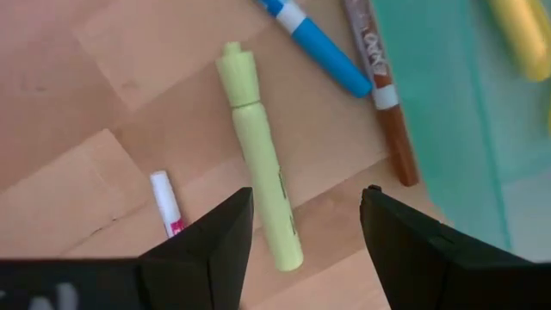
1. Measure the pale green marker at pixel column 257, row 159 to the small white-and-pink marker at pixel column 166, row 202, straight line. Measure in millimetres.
56 mm
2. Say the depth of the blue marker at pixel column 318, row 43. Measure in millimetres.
About 131 mm.
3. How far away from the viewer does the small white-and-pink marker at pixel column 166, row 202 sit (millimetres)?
The depth is 150 mm.
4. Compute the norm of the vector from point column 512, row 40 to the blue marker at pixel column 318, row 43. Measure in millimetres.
Close to 98 mm.
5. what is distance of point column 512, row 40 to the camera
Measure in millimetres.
I'd estimate 137 mm.
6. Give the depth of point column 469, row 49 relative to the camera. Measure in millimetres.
144 mm from the camera.
